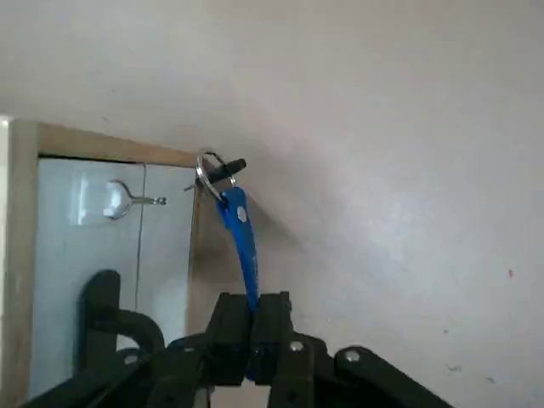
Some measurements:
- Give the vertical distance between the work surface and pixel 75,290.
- about 0.167 m
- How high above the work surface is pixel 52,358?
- about 0.179 m
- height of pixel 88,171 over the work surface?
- about 0.164 m
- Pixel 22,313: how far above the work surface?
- about 0.194 m
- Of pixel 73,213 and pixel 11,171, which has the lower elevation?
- pixel 73,213
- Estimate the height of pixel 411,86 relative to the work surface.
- about 0.000 m
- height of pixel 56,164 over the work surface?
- about 0.181 m
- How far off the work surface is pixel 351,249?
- about 0.000 m
